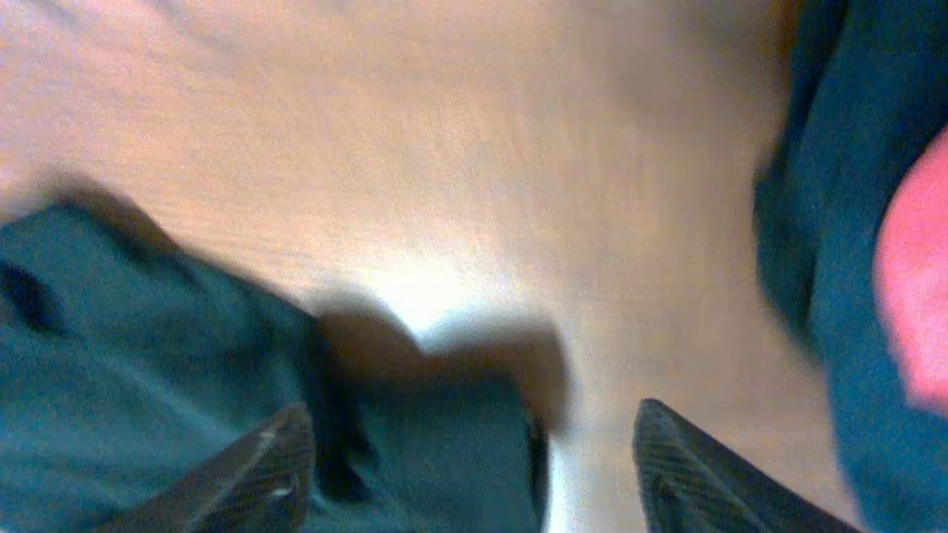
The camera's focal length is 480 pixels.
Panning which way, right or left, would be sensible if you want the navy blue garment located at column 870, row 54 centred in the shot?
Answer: right
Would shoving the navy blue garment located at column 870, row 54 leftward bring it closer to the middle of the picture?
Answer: yes
